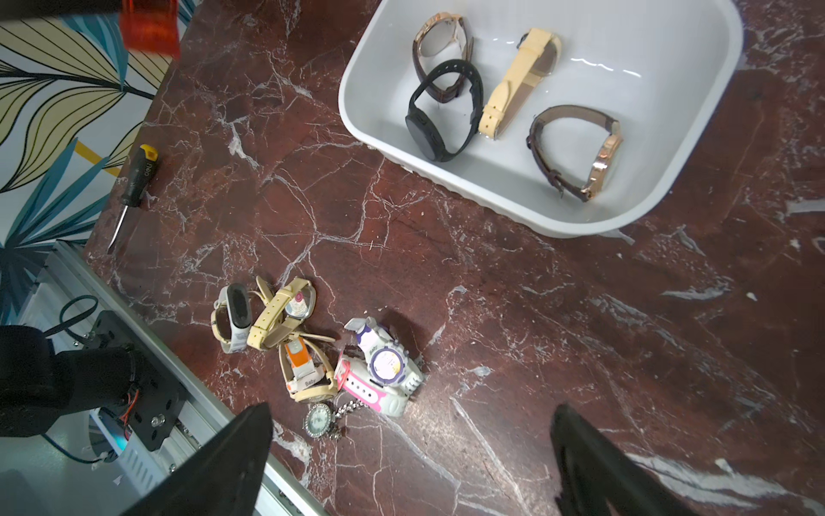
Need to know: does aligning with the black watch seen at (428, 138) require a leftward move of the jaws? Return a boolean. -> False
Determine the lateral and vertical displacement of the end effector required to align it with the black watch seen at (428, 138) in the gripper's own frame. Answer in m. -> Move 0.02 metres right and 0.06 metres up.
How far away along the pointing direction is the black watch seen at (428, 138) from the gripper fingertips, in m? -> Something like 0.19 metres.
